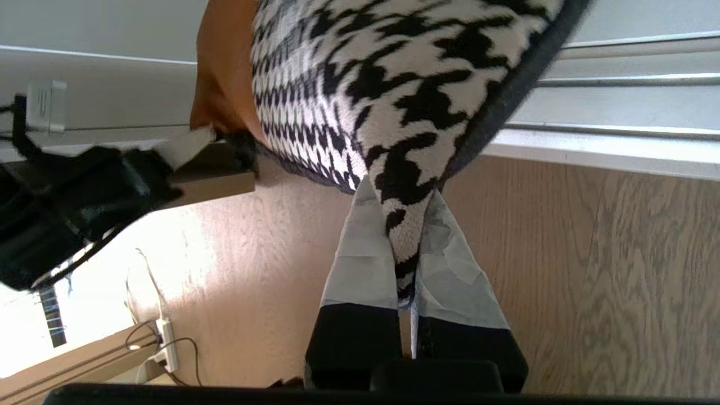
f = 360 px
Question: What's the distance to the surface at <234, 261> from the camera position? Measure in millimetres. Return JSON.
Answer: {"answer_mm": 923}

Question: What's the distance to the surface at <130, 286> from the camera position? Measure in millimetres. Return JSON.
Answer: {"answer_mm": 1649}

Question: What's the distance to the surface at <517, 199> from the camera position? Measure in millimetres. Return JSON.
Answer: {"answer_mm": 436}

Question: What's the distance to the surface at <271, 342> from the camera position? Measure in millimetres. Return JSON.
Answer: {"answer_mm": 874}

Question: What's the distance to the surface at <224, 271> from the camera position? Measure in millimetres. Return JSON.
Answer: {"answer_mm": 978}

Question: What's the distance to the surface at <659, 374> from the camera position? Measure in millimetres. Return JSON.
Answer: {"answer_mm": 377}

